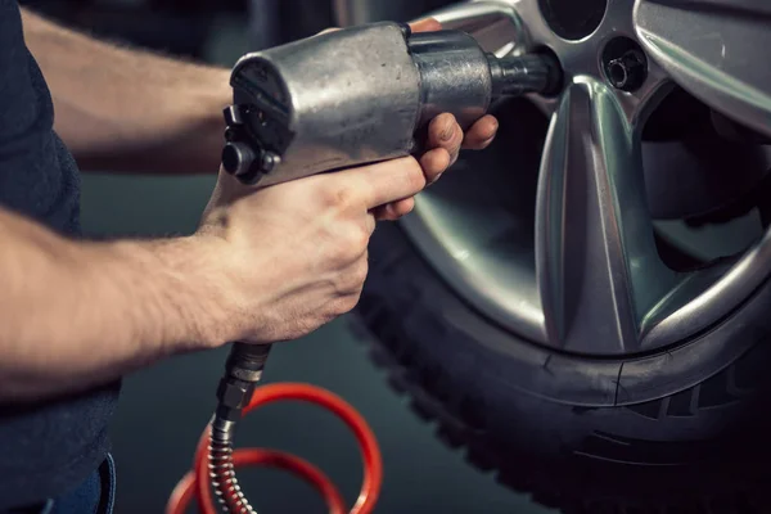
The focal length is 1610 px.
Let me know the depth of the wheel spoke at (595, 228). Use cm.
About 103.3 cm

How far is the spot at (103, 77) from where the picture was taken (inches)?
About 42.4 in

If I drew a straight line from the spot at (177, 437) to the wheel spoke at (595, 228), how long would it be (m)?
About 0.452 m

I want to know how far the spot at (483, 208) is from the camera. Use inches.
About 46.6 in

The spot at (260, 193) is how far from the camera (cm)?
About 88.4 cm

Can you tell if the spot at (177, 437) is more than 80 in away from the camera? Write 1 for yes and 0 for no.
0

